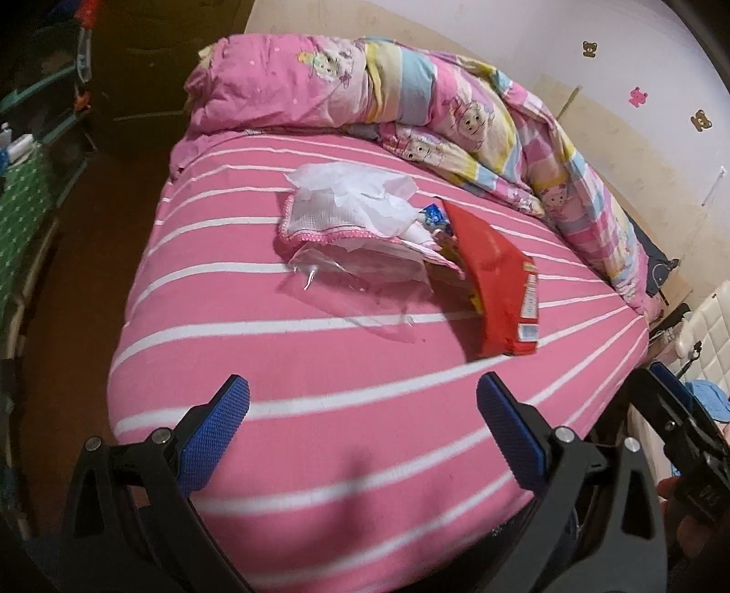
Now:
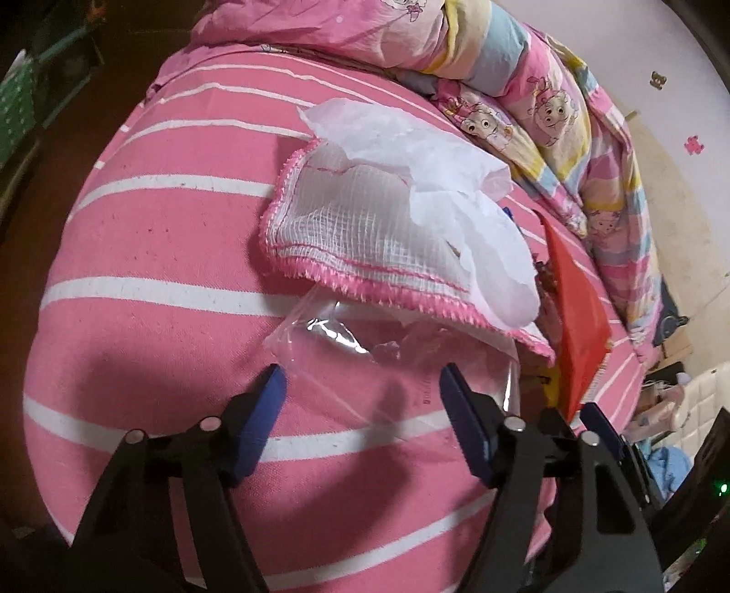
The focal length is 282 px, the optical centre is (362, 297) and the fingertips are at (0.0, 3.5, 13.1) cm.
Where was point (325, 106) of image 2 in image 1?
[299, 171]
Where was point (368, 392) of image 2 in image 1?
[345, 300]
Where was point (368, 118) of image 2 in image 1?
[321, 172]
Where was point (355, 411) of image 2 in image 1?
[339, 308]
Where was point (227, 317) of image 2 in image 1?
[269, 274]
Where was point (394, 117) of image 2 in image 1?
[335, 168]
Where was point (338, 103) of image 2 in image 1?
[305, 167]
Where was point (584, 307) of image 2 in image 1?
[479, 238]
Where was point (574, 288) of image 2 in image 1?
[468, 228]
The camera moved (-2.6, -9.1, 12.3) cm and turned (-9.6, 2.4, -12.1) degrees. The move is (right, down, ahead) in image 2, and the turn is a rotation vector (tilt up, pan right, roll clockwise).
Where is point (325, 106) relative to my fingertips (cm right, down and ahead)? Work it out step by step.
In image 1: (299, 171)
Lens distortion: too large to triangulate
Estimated depth: about 14.8 cm
Right of the camera: about -2.4 cm
Down from the camera: about -12.1 cm
Offset = (right, down, depth) - fingertips = (-2.4, -12.1, 14.8) - (0.0, 3.5, 13.1) = (-2.4, -15.6, 1.7) cm
Would closing now pinch that exact spot? no
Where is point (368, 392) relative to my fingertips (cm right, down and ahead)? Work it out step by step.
In image 1: (345, 300)
Lens distortion: small
Corrected for the turn = (345, 300) rotated by (9.6, -2.4, 12.1) degrees = (338, 248)
Disparity in y = 248 - 392 = -144 px
Pixels from centre = 248 - 297 = -49 px
Depth = (focal length * move down - pixels from centre * move ahead) / disparity = (282 * (-9.1) - (-49) * 12.3) / (-144) = (-2566.2 - (-602.7)) / (-144) = -1963.5 / (-144) = 13.6 cm
Right of the camera: about 0.3 cm
Down from the camera: about 4.8 cm
Offset = (right, down, depth) - fingertips = (0.3, 4.8, 13.6) - (0.0, 3.5, 13.1) = (0.3, 1.3, 0.5) cm
Would closing now pinch that exact spot? maybe
